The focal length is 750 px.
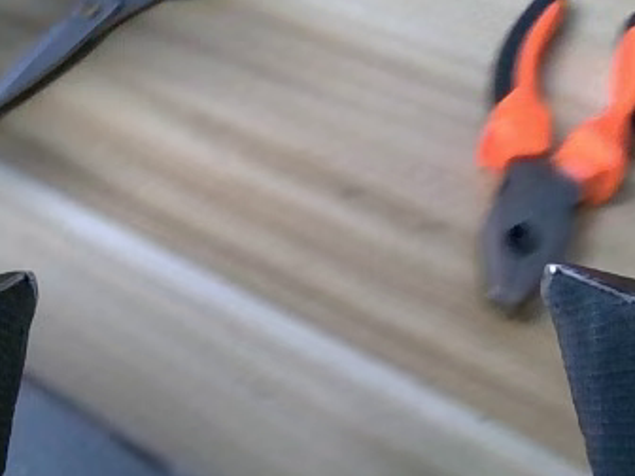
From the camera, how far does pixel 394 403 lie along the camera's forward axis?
0.679 ft

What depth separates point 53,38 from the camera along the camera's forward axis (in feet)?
0.949

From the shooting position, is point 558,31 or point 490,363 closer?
point 490,363

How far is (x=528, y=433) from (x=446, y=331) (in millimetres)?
35

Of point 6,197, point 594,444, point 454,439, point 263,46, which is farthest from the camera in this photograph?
point 263,46

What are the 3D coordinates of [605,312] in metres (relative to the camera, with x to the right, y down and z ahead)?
(0.034, 0.009, 0.094)

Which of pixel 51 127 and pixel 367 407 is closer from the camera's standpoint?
pixel 367 407

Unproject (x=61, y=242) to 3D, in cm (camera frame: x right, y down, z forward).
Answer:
(-8.3, 0.1, 23.5)

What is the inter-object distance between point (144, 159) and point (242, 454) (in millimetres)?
114

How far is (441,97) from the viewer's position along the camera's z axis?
0.925 ft

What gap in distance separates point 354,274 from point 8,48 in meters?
0.175

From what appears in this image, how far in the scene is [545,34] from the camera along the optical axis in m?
0.289

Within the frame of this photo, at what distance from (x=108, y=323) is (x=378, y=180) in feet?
0.333

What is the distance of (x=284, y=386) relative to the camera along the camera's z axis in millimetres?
208

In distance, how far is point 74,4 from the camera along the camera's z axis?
1.028 feet

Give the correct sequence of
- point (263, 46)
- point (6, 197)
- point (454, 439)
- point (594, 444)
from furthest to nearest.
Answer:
point (263, 46)
point (6, 197)
point (454, 439)
point (594, 444)

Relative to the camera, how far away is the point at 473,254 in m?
0.238

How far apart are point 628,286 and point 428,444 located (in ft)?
0.386

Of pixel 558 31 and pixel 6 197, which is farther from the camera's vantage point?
pixel 558 31

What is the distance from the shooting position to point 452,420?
8.07 inches

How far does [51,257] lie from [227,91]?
0.095 meters

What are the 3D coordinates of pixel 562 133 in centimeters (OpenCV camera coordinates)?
(8.3, -3.6, 27.0)

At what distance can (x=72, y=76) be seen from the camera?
28.4 centimetres
